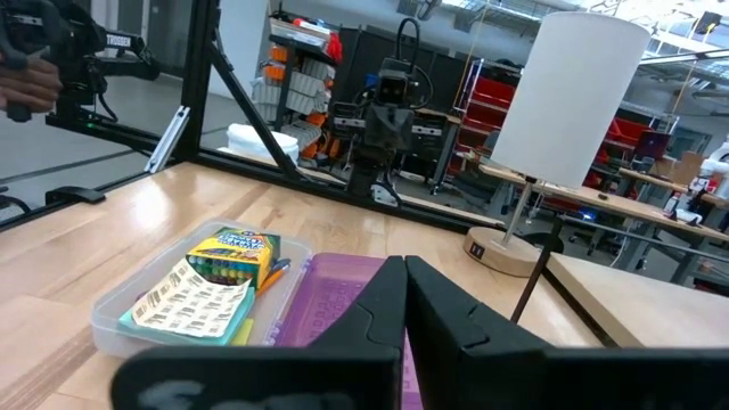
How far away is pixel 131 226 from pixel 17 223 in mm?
106

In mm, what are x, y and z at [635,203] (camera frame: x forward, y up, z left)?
(2658, 26, -1951)

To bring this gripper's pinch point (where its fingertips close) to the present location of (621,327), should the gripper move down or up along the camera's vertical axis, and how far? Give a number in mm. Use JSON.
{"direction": "down", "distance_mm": 54}

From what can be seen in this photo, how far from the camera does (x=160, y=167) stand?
2.153 feet

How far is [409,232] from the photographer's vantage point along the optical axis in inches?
27.33

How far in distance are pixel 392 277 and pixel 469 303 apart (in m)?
0.02

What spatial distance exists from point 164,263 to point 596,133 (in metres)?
0.60

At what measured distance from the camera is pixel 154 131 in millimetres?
793

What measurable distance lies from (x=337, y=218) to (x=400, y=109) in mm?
224

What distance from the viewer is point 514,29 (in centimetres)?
431.7

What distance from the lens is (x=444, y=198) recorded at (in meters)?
3.50

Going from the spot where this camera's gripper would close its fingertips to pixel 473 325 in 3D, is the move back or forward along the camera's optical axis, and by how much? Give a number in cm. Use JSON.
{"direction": "back", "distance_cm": 4.4}

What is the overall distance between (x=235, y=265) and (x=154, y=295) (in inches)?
3.01

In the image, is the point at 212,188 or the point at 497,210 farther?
the point at 497,210

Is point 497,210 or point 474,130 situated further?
point 474,130

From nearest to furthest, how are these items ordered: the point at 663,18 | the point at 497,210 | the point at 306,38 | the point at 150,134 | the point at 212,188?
the point at 212,188, the point at 150,134, the point at 306,38, the point at 497,210, the point at 663,18

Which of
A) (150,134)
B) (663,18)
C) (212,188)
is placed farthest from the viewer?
(663,18)

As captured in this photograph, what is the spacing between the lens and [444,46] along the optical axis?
444.2 cm

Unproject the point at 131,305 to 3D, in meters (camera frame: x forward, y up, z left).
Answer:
(0.309, -0.083, 0.198)

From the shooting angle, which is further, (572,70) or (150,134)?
(150,134)

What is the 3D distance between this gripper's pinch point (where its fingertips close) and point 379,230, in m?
0.56

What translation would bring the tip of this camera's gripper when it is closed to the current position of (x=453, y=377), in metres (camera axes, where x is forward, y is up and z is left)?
(-0.047, -0.010, -0.004)

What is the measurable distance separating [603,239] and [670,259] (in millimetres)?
554

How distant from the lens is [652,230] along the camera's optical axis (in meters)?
2.77

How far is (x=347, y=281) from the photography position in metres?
0.46

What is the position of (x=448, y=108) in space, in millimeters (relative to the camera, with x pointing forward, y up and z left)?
(3849, 1023, -854)

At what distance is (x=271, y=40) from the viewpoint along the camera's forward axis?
244.1 cm
